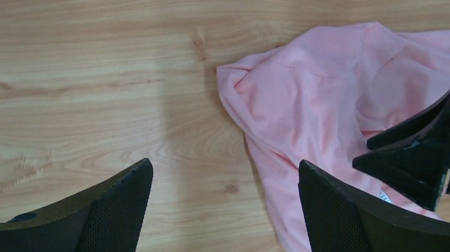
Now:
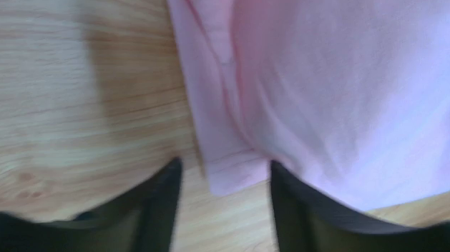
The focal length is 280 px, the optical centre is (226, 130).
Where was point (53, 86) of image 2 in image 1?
[299, 11]
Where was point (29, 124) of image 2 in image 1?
[287, 24]
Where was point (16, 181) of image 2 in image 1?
[274, 48]
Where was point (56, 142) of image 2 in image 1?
[293, 34]
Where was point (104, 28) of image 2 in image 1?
out of view
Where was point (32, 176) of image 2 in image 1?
[280, 47]
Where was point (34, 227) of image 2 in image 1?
on the gripper
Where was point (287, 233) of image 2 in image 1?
on the gripper
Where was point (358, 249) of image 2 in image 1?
on the gripper
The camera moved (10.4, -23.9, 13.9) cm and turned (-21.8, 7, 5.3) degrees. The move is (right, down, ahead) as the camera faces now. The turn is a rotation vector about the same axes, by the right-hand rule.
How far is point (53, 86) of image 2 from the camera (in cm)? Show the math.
In image 1: (299, 11)
Lens distortion: small
Without the rotation = (299, 11) rotated by (21.8, -7, -5.3) degrees = (259, -149)
Parallax in y = -149 − 86 = -235 px
Pixels from centre = -149 − 130 = -279 px
Depth = (focal length × move down − pixels from centre × move ahead) / parallax = (280 × (-23.9) − (-279) × 13.9) / (-235) = (-6692 − (-3878.1)) / (-235) = -2813.9 / (-235) = 12.0 cm
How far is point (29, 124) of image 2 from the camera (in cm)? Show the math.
In image 1: (287, 24)
Lens distortion: small
Without the rotation = (287, 24) rotated by (21.8, -7, -5.3) degrees = (245, -128)
Parallax in y = -128 − 124 = -252 px
Pixels from centre = -128 − 130 = -258 px
Depth = (focal length × move down − pixels from centre × move ahead) / parallax = (280 × (-23.9) − (-258) × 13.9) / (-252) = (-6692 − (-3586.2)) / (-252) = -3105.8 / (-252) = 12.3 cm
